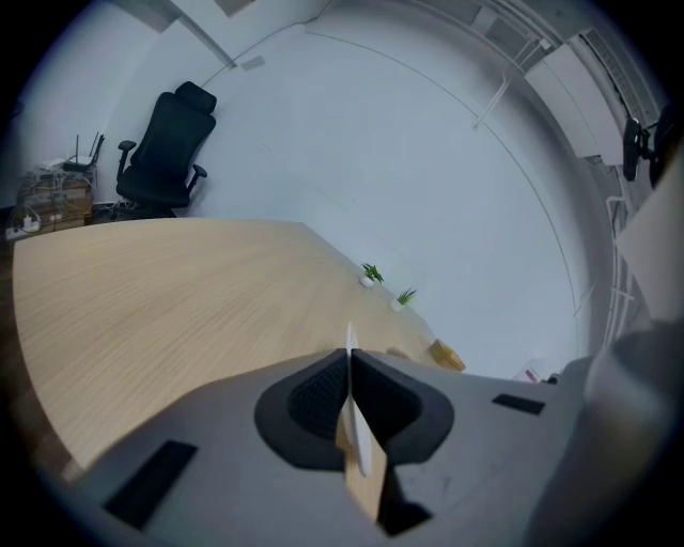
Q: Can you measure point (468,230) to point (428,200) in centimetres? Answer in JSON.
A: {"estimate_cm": 33.7}
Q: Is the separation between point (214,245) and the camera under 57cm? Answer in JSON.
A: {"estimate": true}
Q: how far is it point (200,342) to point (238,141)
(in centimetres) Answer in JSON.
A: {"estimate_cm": 135.8}
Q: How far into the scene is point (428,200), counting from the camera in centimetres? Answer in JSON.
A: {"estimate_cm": 85.1}
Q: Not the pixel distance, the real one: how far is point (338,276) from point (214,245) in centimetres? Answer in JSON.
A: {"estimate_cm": 39.5}
